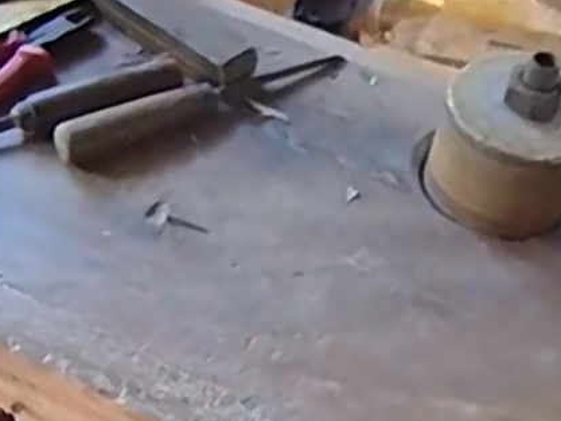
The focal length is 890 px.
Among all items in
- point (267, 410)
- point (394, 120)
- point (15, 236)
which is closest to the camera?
point (267, 410)

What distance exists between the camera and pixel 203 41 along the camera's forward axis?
0.692 meters

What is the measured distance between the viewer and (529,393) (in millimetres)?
536

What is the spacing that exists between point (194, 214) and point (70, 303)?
0.109 meters

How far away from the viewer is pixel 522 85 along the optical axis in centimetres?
58.7

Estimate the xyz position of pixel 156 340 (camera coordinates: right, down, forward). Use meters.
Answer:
(-0.076, 0.080, 0.539)

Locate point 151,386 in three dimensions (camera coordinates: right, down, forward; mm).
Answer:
(-76, 104, 518)

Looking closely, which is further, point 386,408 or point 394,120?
point 394,120

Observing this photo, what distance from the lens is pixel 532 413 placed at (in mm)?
527

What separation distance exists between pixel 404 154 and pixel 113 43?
0.250 metres

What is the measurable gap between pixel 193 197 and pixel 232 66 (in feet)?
0.398

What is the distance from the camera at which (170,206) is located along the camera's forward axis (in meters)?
0.612

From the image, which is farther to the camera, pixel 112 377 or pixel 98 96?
pixel 98 96

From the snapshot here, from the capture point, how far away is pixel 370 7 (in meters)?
0.912

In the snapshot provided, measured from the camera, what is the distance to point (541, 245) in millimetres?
612

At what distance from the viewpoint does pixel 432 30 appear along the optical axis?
2.835 ft

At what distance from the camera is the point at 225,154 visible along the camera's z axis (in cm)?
65.0

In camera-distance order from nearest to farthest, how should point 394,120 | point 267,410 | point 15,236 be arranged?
point 267,410 < point 15,236 < point 394,120

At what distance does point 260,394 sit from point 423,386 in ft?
0.316

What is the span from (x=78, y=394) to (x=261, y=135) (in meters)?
0.242

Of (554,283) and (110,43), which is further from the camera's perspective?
(110,43)

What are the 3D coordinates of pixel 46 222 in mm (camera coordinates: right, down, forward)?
(-159, 8, 593)

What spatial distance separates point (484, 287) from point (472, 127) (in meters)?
0.102
